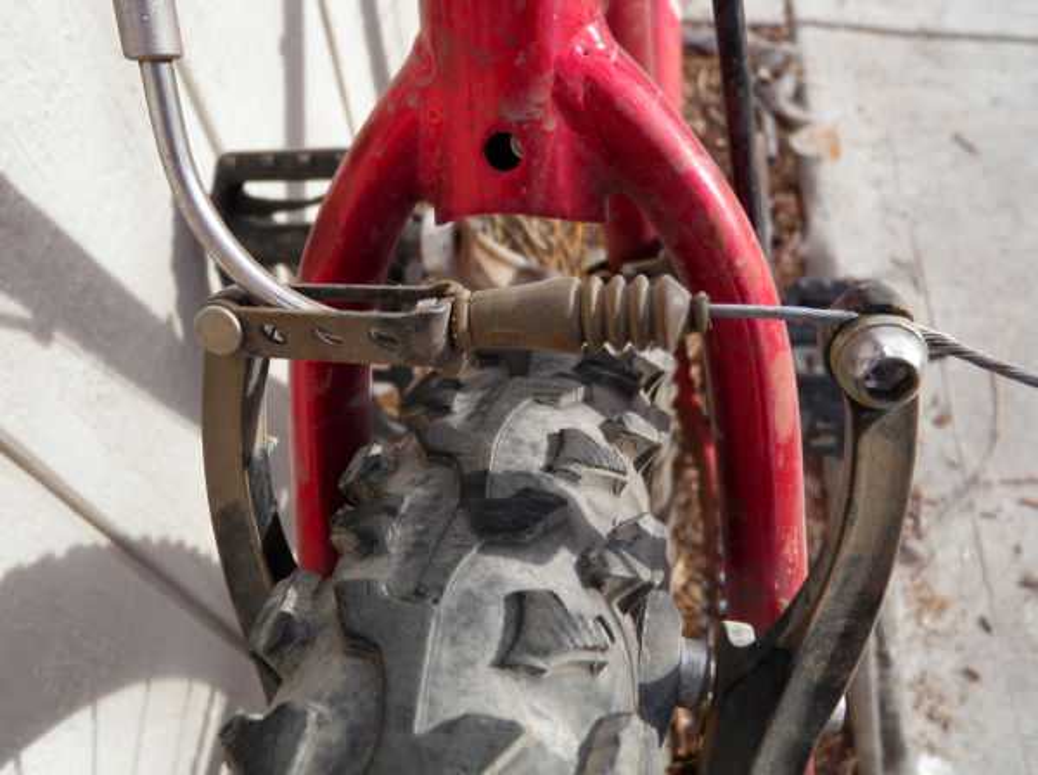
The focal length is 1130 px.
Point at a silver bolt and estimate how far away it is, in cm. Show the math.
Pixel: (879, 360)
Edges: (832, 343), (921, 377)
Apparent size = sqrt((921 - 832)**2 + (377 - 343)**2) = 95 px
Physical size ~ 1.3 cm
Distance = focal length * physical size / apparent size = 1130 * 1.3 / 95 = 15.5 cm
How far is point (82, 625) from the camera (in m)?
0.218
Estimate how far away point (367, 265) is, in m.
0.216
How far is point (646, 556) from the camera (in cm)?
17.6
